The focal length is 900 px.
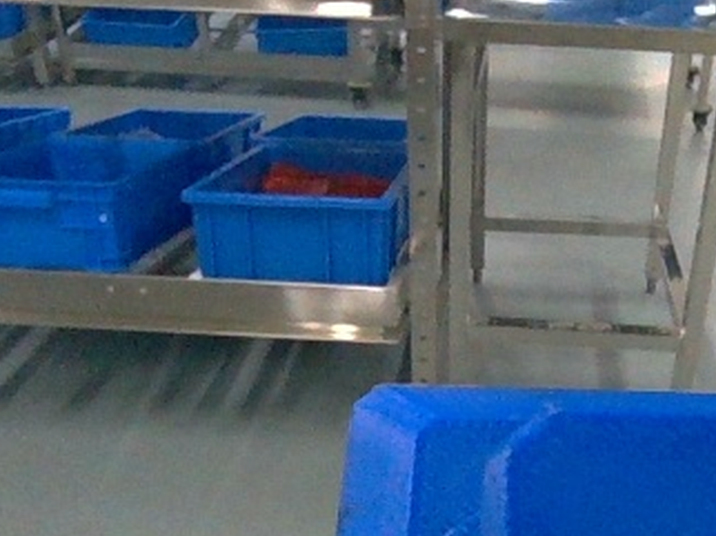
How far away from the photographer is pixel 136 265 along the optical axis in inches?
67.08

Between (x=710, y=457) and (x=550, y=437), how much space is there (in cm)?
1.2

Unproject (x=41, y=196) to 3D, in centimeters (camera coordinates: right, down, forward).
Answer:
(-53.3, -11.7, 168.1)

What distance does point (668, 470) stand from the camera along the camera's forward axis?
2.52 inches

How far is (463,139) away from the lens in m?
1.628

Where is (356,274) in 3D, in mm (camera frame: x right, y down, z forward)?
(2, 14, 1592)

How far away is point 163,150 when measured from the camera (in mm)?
2055

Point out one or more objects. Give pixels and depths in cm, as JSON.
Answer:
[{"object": "end crate", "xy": [299, 210], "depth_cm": 156.5}]

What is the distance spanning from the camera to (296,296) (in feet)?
5.215

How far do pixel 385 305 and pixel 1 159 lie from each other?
0.856m

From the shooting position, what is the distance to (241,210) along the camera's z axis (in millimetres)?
1585

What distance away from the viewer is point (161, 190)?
1880mm

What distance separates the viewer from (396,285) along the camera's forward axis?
1.574m
